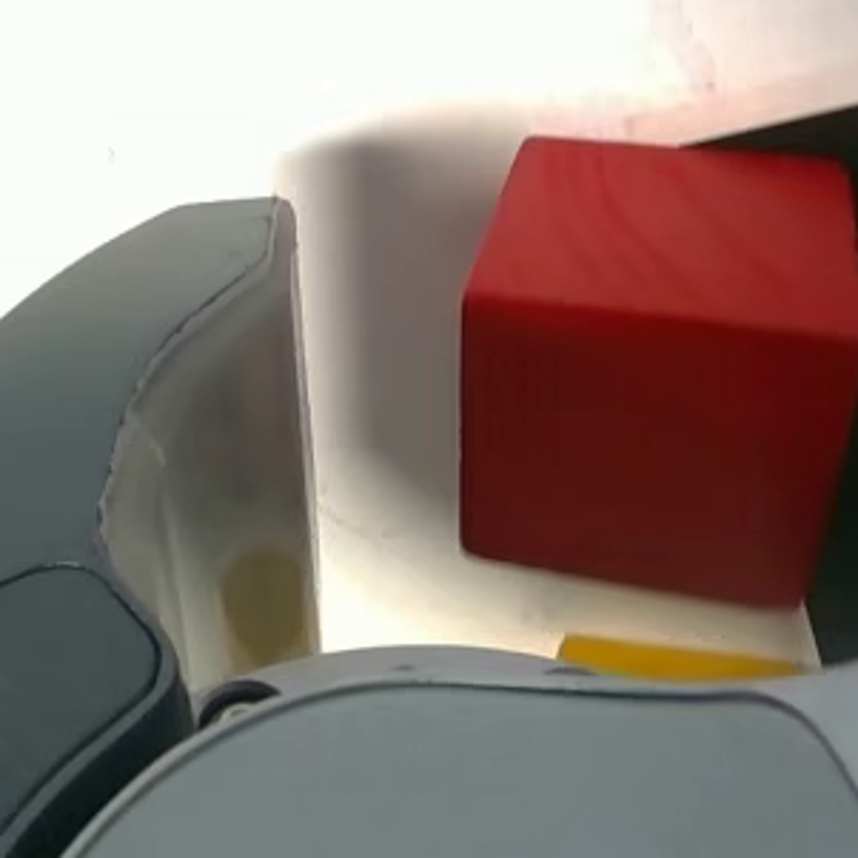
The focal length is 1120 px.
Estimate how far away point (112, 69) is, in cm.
16.5
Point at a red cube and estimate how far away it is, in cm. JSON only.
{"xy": [668, 297], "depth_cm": 11.2}
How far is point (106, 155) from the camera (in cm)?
17.4
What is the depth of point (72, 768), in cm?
6.5
